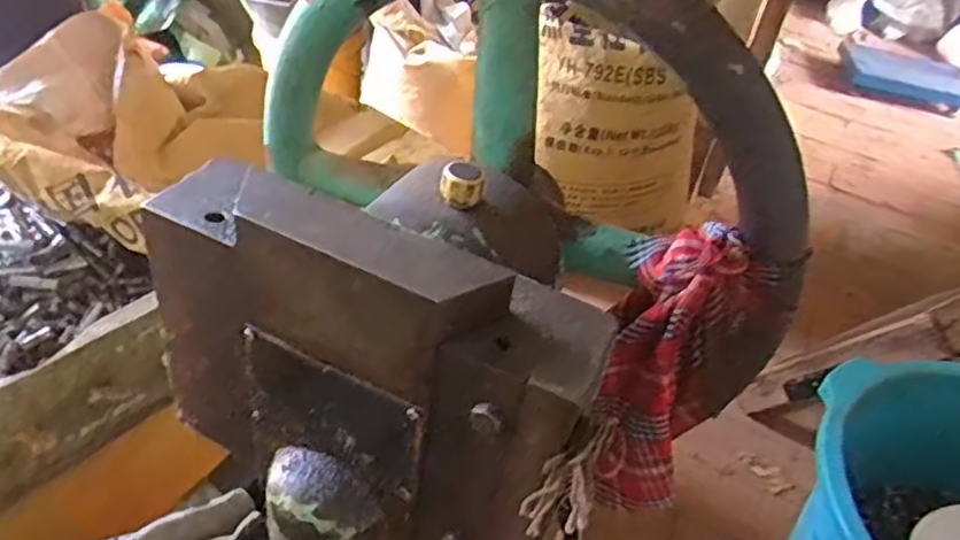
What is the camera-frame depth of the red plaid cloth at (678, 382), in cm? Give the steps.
Edge pixels: (763, 264), (604, 502)
Real size across the line of sight ≈ 16.8 cm
Apparent size = √((763 − 604)² + (502 − 264)²) = 286 px
Focal length ≈ 720 px
Depth = focal length × real size ÷ apparent size = 720 × 16.8 ÷ 286 = 42.3 cm
